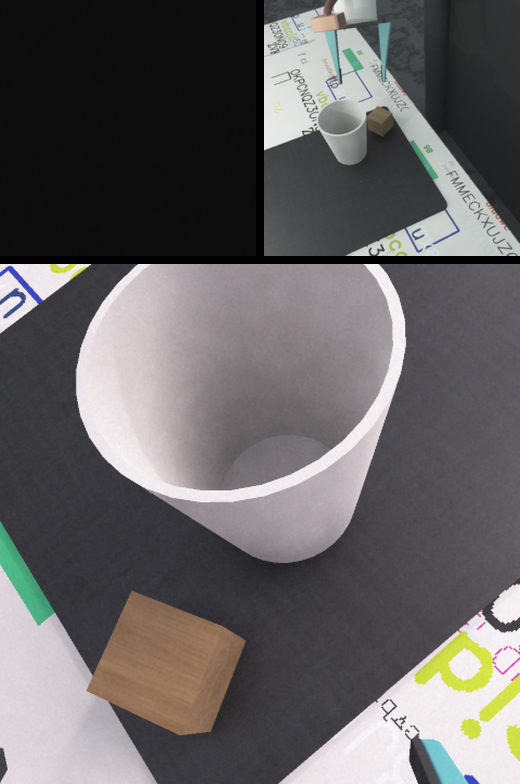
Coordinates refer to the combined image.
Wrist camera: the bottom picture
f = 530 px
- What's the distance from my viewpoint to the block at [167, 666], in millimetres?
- roughly 182 millimetres
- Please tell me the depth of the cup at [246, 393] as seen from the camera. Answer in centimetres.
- roughly 21.5 centimetres
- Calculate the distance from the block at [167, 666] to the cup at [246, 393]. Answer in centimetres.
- roughly 11.1 centimetres
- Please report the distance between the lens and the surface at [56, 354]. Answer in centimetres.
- roughly 29.0 centimetres
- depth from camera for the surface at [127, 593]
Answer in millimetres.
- roughly 235 millimetres
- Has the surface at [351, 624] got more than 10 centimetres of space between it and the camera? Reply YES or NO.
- YES
